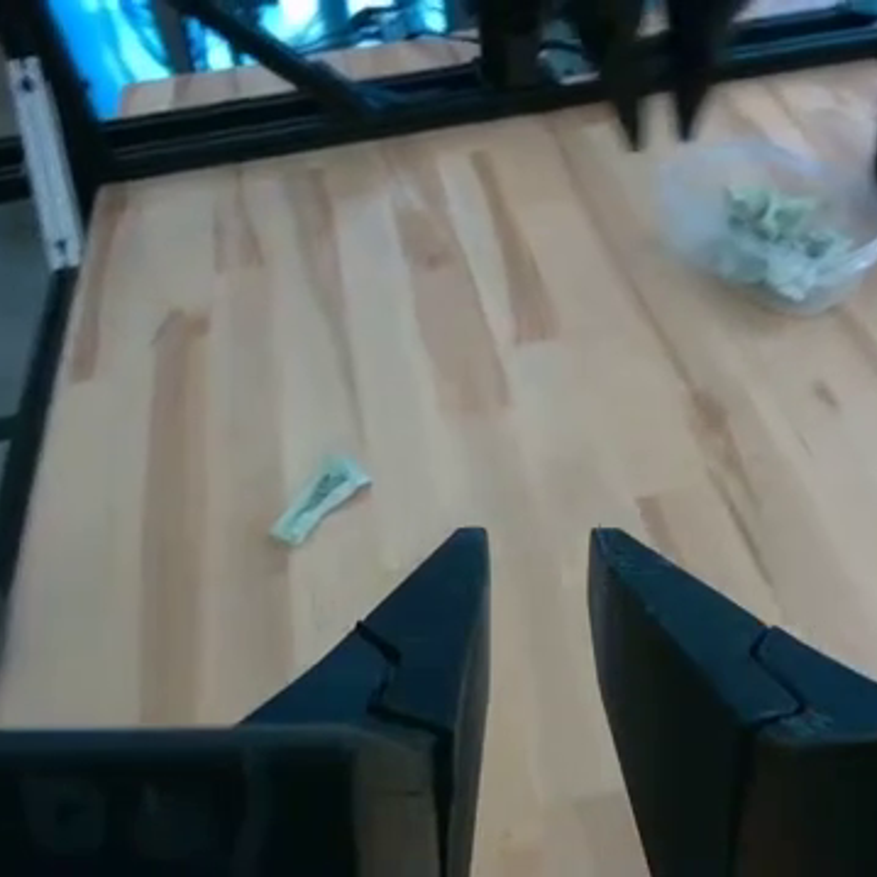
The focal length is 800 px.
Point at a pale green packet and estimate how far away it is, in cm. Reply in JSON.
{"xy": [340, 480], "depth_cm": 42.6}
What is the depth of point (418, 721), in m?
0.060
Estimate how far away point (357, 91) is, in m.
0.659
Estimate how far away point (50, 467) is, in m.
0.452
